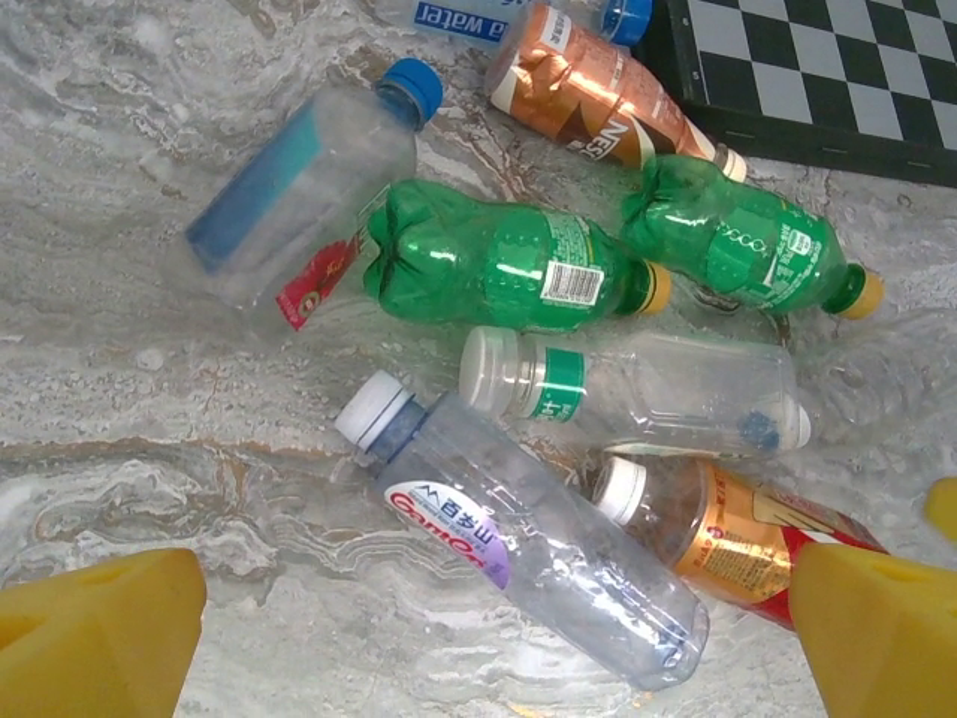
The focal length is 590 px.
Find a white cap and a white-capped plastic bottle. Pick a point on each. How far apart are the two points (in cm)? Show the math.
White cap: pixel (377, 403), depth ≈ 23.8 cm
White-capped plastic bottle: pixel (453, 474), depth ≈ 23.1 cm
Offset in the image plane ≈ 4.2 cm
Depth offset = 23.8 - 23.1 = 0.7 cm
Distance = √(offset in the image plane² + depth offset²) = √(4.2² + 0.7²) = 4.3 cm
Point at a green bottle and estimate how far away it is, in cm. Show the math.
Location: (467, 261)
Edges: (503, 326), (530, 207)
Size in the image = √((530 - 503)² + (326 - 207)²) = 122 px
Physical size ≈ 5.5 cm
Distance from the camera = focal length × physical size / size in the image = 590 × 5.5 / 122 = 26.6 cm
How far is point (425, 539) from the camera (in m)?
0.272
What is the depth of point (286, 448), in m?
0.264
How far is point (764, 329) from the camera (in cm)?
36.6
